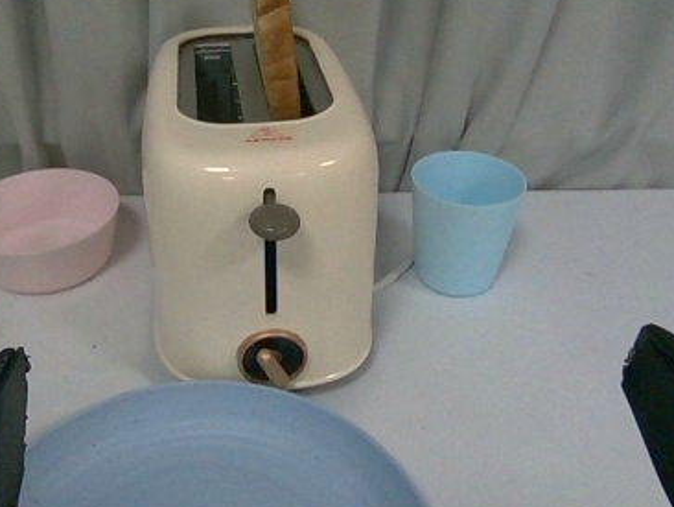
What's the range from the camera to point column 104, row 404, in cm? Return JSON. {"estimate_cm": 38.8}
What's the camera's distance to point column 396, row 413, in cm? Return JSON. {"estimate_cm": 44.3}
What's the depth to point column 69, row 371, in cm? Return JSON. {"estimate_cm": 44.9}
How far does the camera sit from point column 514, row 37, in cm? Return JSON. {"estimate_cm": 54.9}
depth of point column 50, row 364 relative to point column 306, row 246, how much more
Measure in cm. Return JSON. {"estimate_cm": 7.2}
